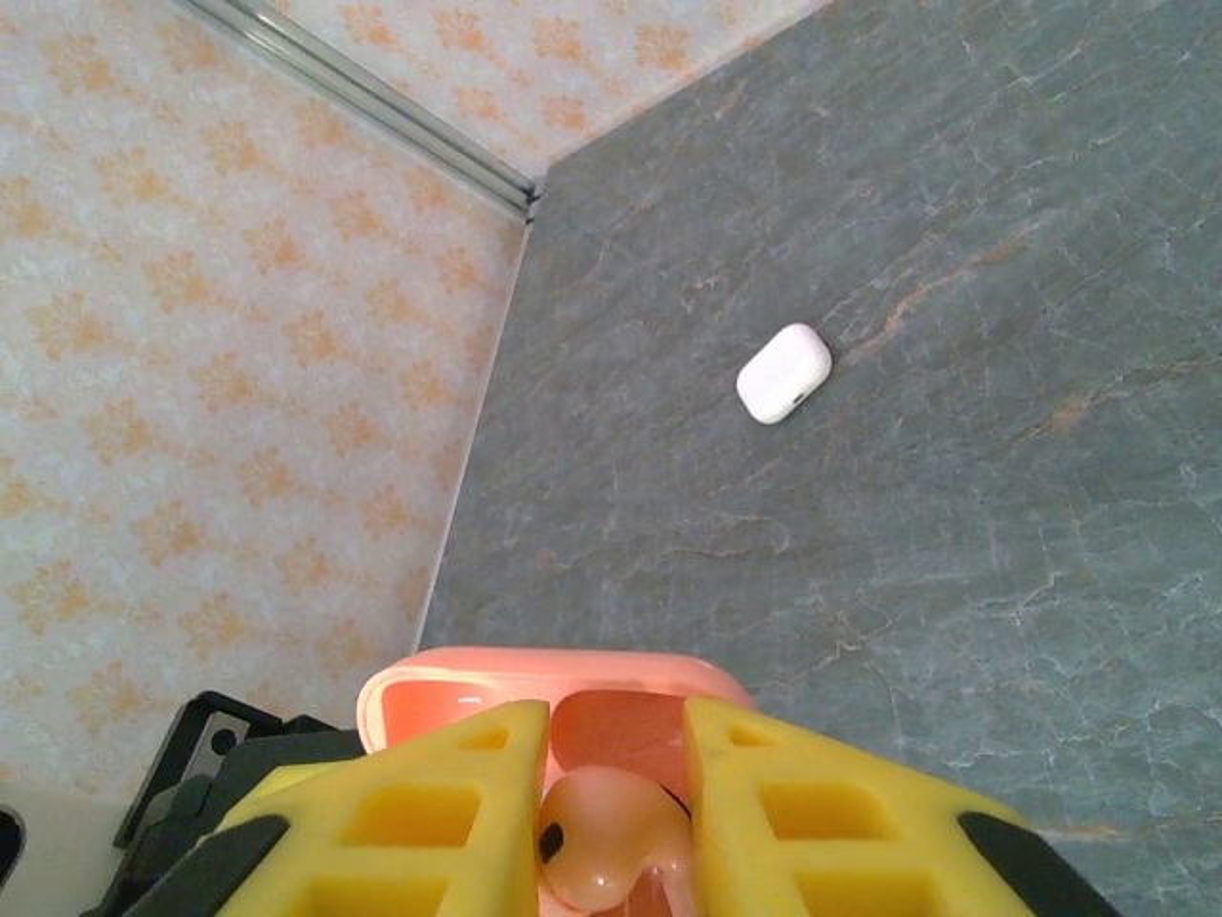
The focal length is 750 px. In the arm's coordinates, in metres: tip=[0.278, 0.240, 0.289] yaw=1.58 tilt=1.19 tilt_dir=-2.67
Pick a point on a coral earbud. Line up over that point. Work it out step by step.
Coral earbud: at (613, 826)
Where the gripper would land: (627, 734)
Gap right in the picture ~ 0.003 m
Gap up in the picture ~ -0.011 m
Picture right, in the arm's axes = (cos(yaw), sin(yaw)) = (cos(1.58), sin(1.58)) = (-0.009, 1.000)
Picture up, in the arm's axes = (-sin(yaw), cos(yaw)) = (-1.000, -0.009)
Move = gap right * picture right + gap up * picture up = 0.003 * (-0.009, 1.000) + (-0.011) * (-1.000, -0.009) = (0.011, 0.003) m
Goal = tip + move = (0.278, 0.240) + (0.011, 0.003) = (0.289, 0.243) m
Length of the move = sqrt(0.011**2 + 0.003**2) = 0.011 m
Lined up to begin with (within 0.02 m)? 0.011 < 0.02, so yes
